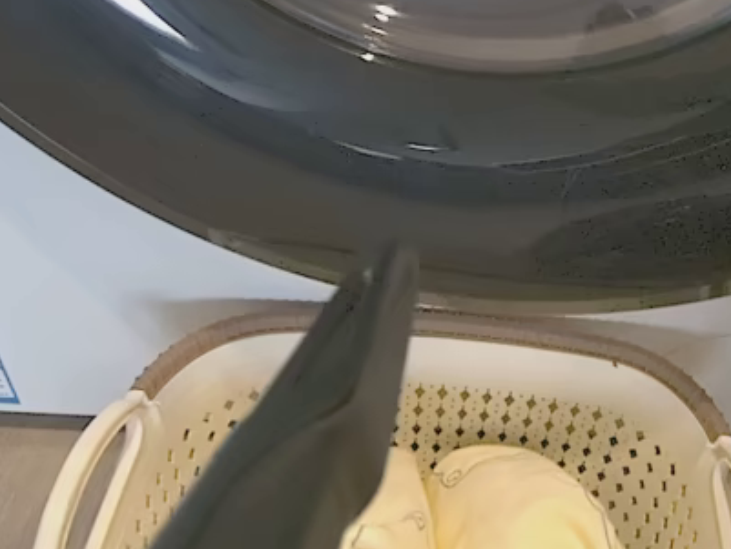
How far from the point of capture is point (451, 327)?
1.602 ft

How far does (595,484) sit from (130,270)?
0.891 feet

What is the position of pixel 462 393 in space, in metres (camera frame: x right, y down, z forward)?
(0.054, 0.066, 0.517)

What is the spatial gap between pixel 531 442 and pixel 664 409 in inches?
3.39

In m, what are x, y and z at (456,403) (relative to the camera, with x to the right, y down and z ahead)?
(0.052, 0.072, 0.522)

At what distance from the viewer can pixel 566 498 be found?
1.490 ft

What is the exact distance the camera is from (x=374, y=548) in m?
0.429

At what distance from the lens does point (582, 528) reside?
44.2 centimetres

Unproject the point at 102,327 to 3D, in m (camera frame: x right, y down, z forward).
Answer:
(-0.136, 0.026, 0.535)

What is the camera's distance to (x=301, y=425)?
0.276ft

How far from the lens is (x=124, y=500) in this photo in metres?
0.453

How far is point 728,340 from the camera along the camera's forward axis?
1.603 ft

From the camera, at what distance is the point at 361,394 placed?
0.291 ft

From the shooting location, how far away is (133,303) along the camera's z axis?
1.694 feet
